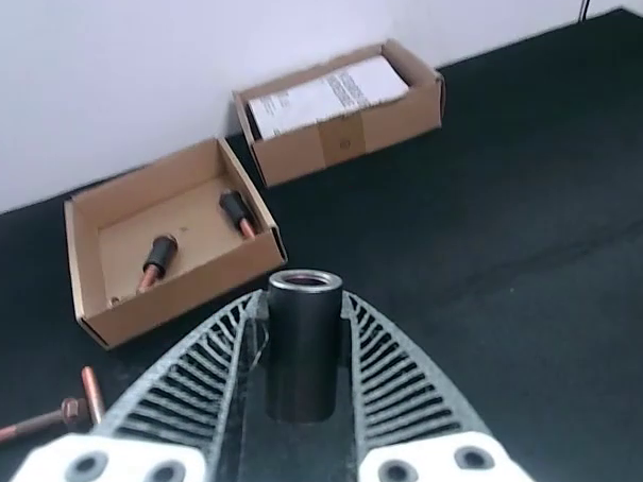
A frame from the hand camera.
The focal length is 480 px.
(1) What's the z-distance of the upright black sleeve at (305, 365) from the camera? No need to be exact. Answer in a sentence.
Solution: The camera sees the upright black sleeve at (305, 365) at a depth of 125 millimeters.
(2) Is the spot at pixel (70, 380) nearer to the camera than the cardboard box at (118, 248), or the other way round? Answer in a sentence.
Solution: From the camera's viewpoint, the closer of the cardboard box at (118, 248) and the spot at pixel (70, 380) is the spot at pixel (70, 380).
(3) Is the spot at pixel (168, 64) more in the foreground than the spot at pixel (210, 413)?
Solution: No.
